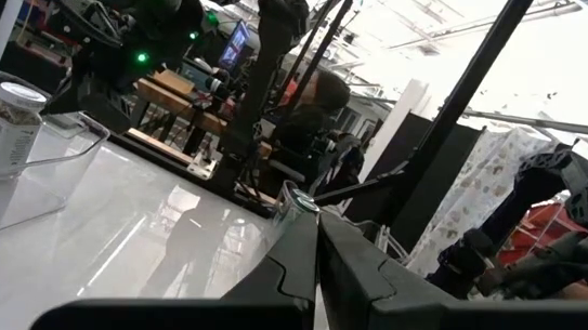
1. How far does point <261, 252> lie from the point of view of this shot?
24.4 in.
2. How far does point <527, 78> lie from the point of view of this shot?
148.2 in.
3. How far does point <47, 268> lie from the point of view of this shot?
13.1 in.
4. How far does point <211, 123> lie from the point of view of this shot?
68.0 in.
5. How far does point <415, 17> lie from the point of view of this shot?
172.6 in.
